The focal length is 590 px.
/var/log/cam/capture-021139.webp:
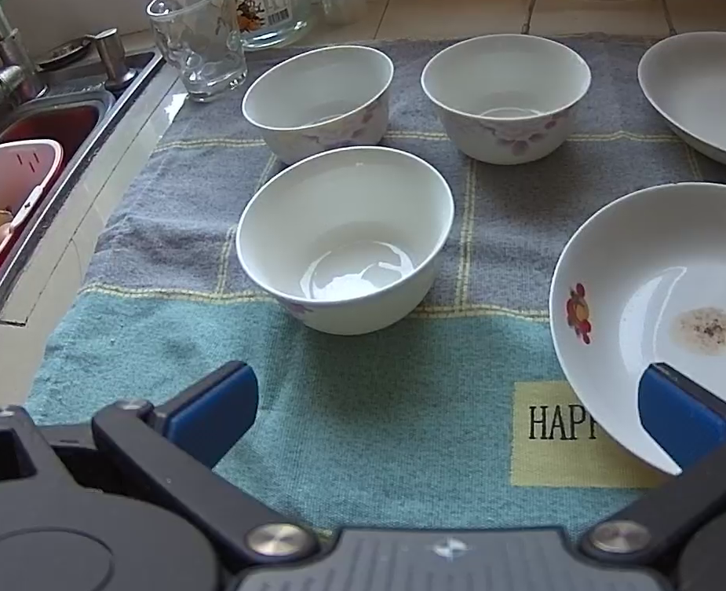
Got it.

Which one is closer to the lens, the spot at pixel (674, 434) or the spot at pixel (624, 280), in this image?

The spot at pixel (674, 434)

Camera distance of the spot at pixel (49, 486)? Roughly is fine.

7 cm

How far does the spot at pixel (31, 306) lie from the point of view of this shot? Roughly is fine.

39 cm

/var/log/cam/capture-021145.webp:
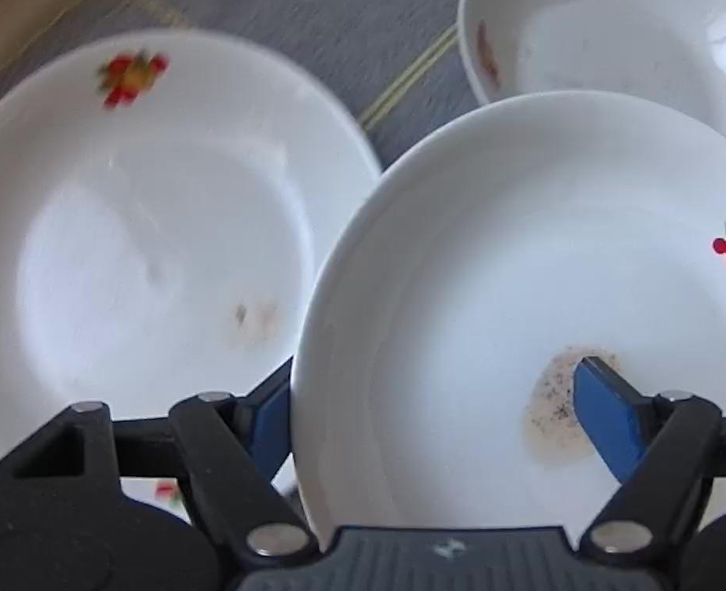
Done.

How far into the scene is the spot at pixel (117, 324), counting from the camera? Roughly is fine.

21 cm

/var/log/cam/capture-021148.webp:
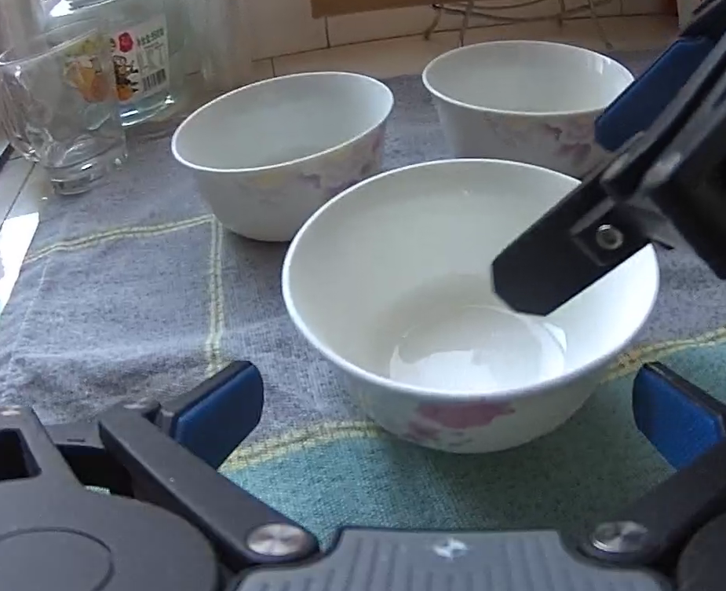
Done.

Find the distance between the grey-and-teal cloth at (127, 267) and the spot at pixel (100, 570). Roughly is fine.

24 cm

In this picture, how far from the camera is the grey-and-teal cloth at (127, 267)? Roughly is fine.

28 cm

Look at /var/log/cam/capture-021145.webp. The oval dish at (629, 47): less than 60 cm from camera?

Yes

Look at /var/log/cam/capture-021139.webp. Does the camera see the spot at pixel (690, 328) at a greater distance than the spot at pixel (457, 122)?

No

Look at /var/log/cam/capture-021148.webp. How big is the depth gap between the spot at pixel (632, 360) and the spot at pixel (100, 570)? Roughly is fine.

15 cm

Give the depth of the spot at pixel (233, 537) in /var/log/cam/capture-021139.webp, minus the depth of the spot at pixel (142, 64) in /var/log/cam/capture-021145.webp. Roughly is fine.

-14 cm

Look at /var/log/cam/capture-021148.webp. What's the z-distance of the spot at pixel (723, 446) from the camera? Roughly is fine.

8 cm

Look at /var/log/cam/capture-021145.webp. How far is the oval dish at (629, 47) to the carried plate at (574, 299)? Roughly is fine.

17 cm

